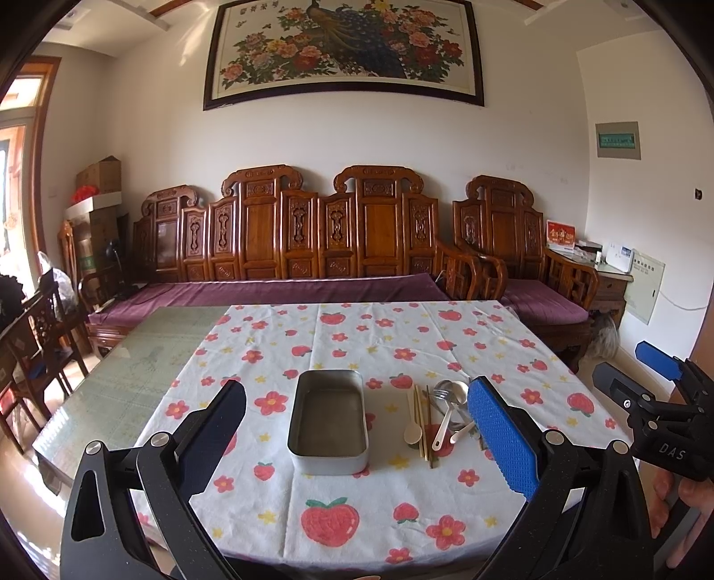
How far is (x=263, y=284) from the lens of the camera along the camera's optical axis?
4.807 ft

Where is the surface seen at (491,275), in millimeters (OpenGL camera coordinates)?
(643, 133, -1200)

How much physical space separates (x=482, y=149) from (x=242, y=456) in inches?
74.79

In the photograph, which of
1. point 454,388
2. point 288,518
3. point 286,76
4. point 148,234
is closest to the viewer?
point 288,518

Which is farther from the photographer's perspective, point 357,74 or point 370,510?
point 357,74

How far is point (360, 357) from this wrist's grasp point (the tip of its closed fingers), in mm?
544

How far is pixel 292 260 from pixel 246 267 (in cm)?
29.1

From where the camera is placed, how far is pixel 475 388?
4.23 inches

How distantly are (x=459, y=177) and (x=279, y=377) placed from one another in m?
1.549

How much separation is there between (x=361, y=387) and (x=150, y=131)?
218.1 cm

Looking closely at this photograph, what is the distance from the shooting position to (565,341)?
1.095m

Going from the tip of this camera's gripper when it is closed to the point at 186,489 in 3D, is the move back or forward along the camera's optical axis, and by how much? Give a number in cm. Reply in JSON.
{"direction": "back", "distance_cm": 7.5}

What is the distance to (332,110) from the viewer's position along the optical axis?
1.335 metres

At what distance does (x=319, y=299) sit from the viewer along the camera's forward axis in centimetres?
126.7

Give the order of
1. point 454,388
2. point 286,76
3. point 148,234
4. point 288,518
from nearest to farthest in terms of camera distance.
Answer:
point 288,518 < point 454,388 < point 286,76 < point 148,234

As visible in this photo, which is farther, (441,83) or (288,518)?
(441,83)

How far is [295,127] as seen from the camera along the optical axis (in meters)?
1.367

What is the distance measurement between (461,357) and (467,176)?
132.9 centimetres

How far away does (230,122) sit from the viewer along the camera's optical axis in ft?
4.320

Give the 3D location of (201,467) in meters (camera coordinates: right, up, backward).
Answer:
(-0.051, -0.053, -0.067)

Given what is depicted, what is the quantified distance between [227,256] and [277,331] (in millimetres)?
1007

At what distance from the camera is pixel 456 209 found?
1521mm

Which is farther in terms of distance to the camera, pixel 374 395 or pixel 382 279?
pixel 382 279

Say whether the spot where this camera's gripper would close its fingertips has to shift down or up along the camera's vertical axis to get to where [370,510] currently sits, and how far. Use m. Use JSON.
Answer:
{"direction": "down", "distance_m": 0.257}

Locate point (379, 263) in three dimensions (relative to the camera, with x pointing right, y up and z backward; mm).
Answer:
(131, 228, -1563)

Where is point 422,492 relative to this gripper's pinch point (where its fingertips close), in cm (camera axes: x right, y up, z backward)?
(9.9, -24.7, -20.1)

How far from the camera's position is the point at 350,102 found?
4.321 feet
